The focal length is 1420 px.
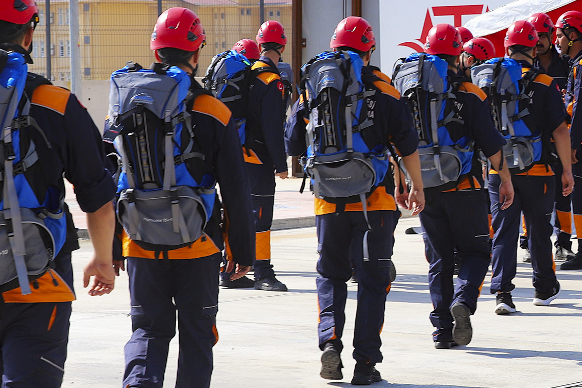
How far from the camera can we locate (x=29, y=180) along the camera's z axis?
4.24 m

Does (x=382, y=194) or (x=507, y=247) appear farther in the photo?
(x=507, y=247)

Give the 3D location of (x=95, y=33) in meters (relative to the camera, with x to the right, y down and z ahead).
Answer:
(-3.61, -2.98, 26.72)

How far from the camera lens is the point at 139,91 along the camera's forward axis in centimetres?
560

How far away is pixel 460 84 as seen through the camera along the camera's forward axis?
8.58 m

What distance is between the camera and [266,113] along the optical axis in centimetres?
1099

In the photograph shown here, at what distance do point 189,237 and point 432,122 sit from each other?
3156 mm

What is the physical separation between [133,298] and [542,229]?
4613mm

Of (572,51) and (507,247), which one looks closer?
(507,247)

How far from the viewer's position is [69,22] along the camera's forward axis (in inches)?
1041

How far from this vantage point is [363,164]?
23.5 ft

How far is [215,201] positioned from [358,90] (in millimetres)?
1615

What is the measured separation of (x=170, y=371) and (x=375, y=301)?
1208 millimetres

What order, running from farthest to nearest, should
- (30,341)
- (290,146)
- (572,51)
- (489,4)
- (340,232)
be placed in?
1. (489,4)
2. (572,51)
3. (290,146)
4. (340,232)
5. (30,341)

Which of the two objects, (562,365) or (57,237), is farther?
(562,365)

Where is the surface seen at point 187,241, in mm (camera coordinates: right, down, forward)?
(-406, 186, 5647)

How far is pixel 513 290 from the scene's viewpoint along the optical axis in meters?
10.4

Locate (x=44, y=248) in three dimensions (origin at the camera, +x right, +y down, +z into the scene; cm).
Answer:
(-72, 16, 424)

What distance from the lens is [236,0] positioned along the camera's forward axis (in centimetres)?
2592

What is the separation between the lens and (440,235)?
852 centimetres

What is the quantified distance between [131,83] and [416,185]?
2.13m

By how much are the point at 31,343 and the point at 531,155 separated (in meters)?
6.00

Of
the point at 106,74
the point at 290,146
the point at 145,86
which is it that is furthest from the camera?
the point at 106,74
